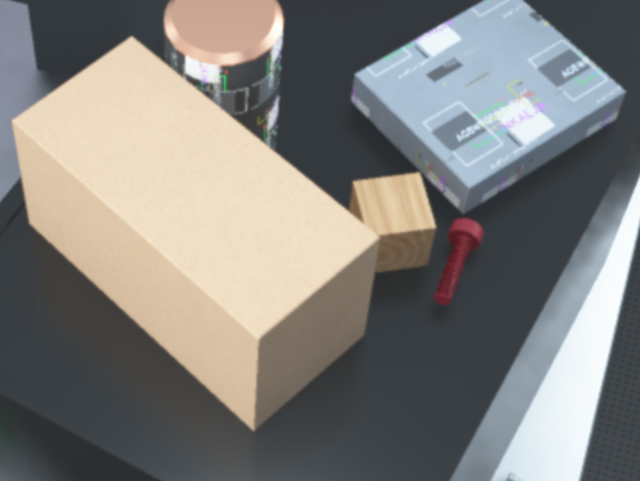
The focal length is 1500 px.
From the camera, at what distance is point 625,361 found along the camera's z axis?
2.279 m

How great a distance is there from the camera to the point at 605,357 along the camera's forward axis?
4.033ft

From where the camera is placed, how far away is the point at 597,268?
1.208 m

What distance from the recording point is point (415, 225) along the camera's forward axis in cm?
85.9

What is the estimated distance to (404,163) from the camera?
3.060 feet

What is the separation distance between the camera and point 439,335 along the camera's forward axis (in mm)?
864

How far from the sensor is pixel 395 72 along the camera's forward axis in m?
0.937

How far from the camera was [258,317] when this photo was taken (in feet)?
2.451
